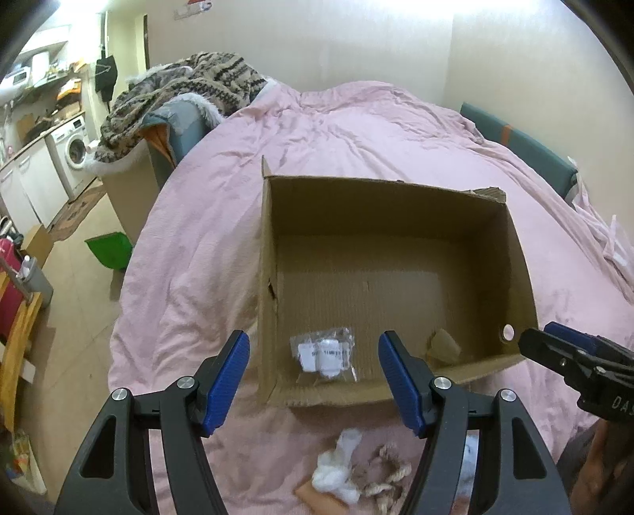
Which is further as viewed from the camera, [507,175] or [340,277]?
[507,175]

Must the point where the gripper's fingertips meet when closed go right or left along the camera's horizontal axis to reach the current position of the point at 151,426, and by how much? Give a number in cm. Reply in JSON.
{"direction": "left", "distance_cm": 5.7}

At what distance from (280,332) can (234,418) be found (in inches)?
4.09

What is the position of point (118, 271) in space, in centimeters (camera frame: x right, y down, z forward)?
(-95.8, 0.8, 91.7)

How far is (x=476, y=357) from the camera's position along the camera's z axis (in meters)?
0.251

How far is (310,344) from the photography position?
0.242 m

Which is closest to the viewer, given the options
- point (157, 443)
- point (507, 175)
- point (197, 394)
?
point (197, 394)

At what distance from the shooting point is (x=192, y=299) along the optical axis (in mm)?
280

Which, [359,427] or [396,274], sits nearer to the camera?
[359,427]

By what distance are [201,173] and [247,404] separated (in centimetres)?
40.3

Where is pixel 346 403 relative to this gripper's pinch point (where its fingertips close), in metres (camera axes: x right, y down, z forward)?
(0.022, 0.054, 0.013)

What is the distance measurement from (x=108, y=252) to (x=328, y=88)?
1577mm

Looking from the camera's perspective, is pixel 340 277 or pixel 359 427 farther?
pixel 340 277

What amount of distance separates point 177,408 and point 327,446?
182mm

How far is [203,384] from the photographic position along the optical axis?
0.240 feet

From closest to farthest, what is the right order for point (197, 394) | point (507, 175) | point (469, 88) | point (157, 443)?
point (197, 394)
point (157, 443)
point (507, 175)
point (469, 88)

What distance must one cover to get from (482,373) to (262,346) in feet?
0.600

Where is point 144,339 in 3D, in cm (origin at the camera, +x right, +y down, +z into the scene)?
(-21.6, 8.9, 24.8)

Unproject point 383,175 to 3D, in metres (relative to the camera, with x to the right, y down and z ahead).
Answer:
(0.169, -0.230, 0.549)

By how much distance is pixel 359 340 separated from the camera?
0.255 meters

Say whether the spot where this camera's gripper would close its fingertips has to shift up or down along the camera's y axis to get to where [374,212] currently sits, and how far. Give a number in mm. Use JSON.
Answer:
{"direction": "up", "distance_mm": 97}

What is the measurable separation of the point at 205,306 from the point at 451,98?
2048 millimetres

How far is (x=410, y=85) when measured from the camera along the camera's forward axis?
1.283 m

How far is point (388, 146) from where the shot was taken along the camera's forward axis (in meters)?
0.732

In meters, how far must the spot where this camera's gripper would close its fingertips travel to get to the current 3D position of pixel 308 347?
0.117

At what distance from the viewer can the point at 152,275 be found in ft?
0.942

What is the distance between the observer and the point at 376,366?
0.243 metres
